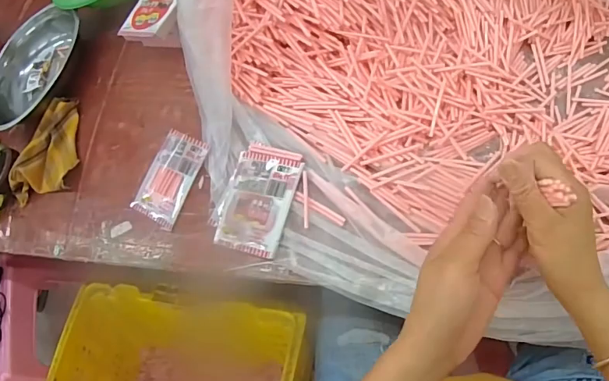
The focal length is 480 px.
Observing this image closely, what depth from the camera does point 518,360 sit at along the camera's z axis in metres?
0.548

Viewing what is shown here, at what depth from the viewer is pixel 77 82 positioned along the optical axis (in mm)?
640

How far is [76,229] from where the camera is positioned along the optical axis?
1.857 ft

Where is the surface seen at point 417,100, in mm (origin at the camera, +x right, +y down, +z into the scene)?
(109, -93, 472)

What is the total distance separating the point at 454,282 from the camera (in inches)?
12.06

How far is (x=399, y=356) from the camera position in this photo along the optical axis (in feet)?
1.028

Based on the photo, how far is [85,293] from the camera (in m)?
0.708

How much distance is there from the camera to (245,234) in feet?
1.581

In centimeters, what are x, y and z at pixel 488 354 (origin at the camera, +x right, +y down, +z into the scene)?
(32.1, 28.7, 76.3)

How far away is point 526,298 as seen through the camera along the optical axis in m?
0.381

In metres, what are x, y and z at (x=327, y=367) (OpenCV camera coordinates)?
(0.023, 0.214, 0.555)

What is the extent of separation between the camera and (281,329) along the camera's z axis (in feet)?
2.051
